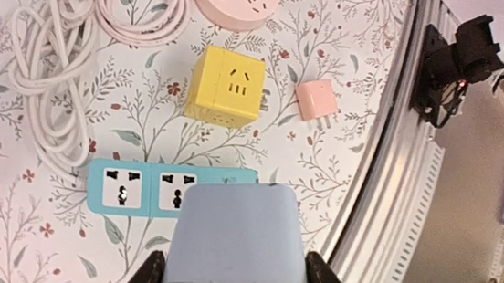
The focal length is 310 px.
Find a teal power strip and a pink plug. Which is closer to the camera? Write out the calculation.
Teal power strip: pixel (122, 188), depth ≈ 25.2 cm
Pink plug: pixel (315, 95), depth ≈ 34.3 cm
Depths: 25.2 < 34.3
Closer to the camera: teal power strip
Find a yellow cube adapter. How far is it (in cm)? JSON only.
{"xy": [224, 98], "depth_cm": 27.1}
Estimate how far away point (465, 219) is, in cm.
44.1
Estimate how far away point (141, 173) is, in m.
0.261
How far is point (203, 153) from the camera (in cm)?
31.4
